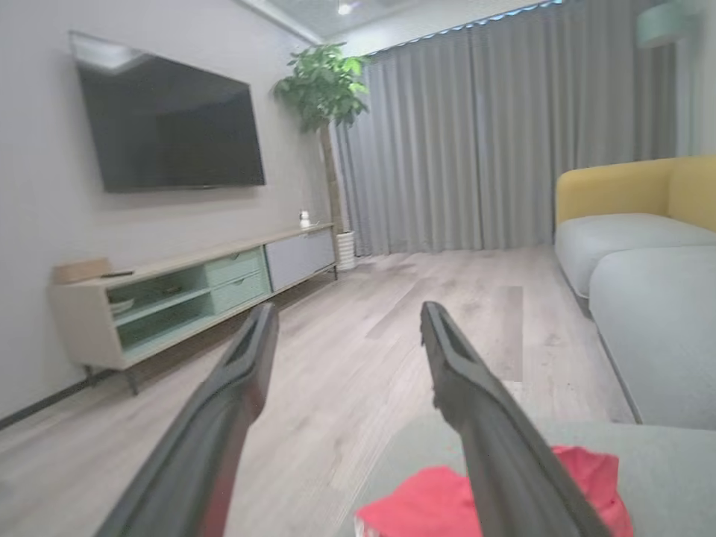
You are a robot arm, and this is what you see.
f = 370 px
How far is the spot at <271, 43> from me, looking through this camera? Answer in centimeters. 301.1
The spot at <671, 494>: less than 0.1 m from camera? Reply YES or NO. NO
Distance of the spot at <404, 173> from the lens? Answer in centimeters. 385.3
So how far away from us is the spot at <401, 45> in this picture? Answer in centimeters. 357.9
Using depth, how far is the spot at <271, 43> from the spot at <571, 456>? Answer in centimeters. 347.6
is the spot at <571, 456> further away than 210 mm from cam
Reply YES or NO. YES
